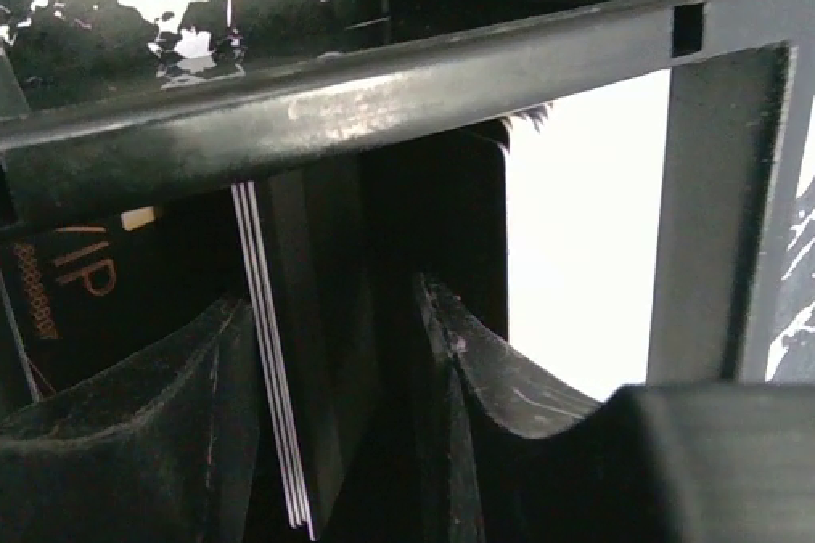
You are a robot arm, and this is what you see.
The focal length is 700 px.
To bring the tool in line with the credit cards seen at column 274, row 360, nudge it left.
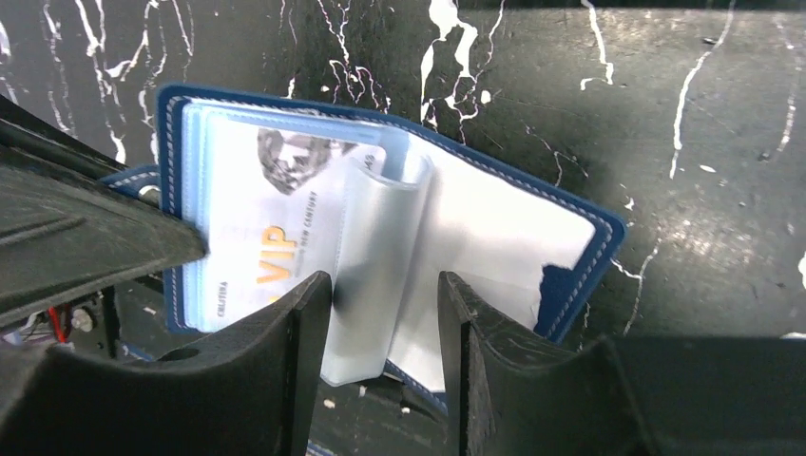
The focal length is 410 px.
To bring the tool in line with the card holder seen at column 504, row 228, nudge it right.
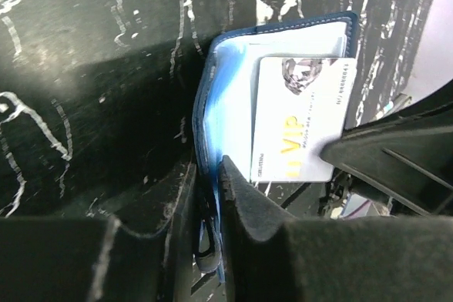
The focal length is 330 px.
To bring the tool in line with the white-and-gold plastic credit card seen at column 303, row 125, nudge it right.
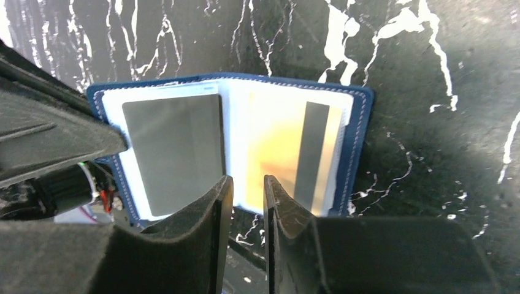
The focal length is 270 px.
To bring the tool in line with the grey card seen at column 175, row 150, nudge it left.
